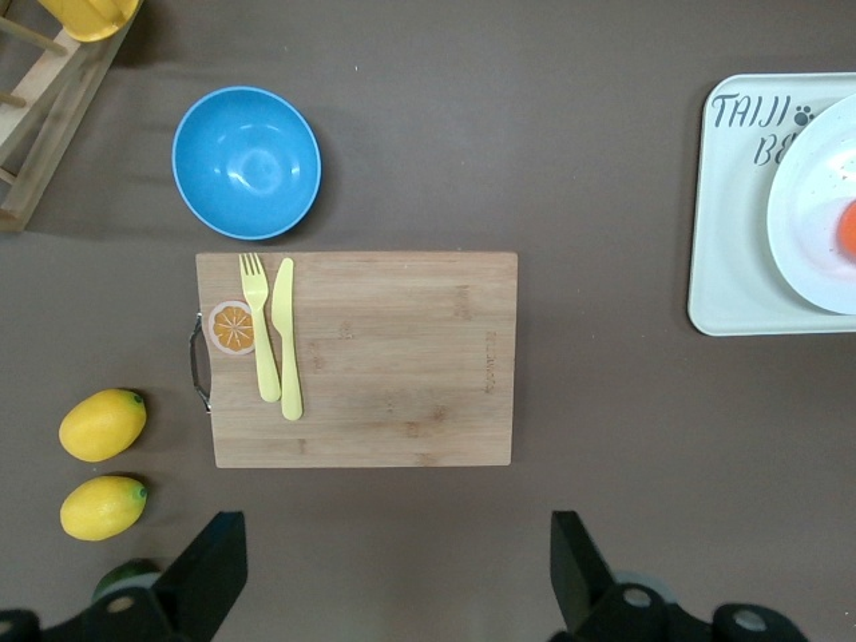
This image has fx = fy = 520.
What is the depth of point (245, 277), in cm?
52.6
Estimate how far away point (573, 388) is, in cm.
57.9
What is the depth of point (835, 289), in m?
0.558
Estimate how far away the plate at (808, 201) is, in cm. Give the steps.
True span ≈ 18.6 cm
Opposite edges: (811, 122), (811, 302)
Span in pixels = 302 - 122 = 180 px
Distance = focal length * true span / span in pixels = 520 * 18.6 / 180 = 53.7 cm
